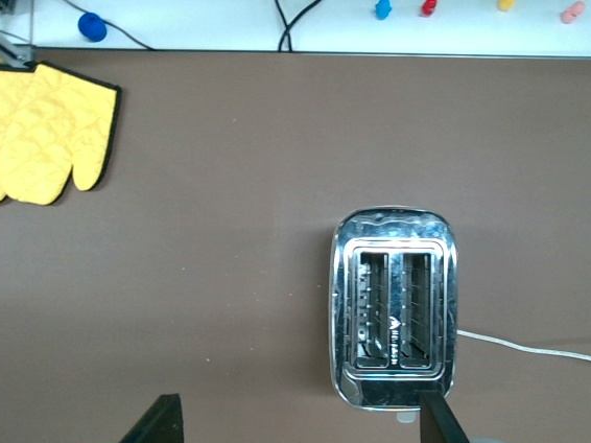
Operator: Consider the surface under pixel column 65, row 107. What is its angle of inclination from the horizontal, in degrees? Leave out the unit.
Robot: 6
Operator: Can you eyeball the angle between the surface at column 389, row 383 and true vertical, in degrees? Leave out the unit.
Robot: 88
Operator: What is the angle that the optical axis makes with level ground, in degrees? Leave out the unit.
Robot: 82
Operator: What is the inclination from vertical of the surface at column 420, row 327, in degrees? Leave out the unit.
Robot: 6
